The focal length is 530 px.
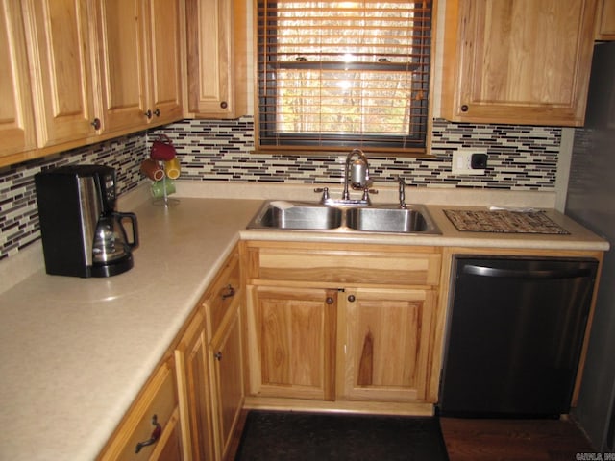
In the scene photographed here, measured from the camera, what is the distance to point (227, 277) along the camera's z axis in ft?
6.20

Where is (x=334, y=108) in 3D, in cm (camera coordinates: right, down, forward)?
(14, -61, 261)

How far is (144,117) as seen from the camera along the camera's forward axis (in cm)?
185

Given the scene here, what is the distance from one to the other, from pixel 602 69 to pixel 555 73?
0.60 feet

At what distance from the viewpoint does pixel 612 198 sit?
6.77ft

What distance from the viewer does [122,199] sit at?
2303 millimetres

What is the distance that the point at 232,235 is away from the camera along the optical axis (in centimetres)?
205

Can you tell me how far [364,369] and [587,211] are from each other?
3.87 feet

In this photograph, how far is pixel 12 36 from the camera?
1.09m

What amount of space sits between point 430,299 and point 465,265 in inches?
8.2

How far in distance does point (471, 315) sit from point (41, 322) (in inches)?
61.4

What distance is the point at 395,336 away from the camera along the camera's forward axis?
7.30ft

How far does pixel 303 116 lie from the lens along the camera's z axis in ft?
8.66

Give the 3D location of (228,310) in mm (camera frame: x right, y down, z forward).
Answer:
(-286, 290, 1903)

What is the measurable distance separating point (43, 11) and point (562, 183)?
228 cm

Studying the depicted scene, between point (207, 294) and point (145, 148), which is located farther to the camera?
point (145, 148)

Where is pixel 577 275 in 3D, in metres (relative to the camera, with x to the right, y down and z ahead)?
(1.06, 0.18, 2.08)

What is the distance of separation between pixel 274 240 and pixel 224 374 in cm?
57

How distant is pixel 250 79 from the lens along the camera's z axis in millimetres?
2568

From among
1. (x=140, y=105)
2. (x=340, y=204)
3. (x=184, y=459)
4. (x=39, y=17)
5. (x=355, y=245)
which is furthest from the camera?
(x=340, y=204)

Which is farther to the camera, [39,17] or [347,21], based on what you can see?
[347,21]

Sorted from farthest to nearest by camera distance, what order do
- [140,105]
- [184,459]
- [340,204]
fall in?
[340,204]
[140,105]
[184,459]
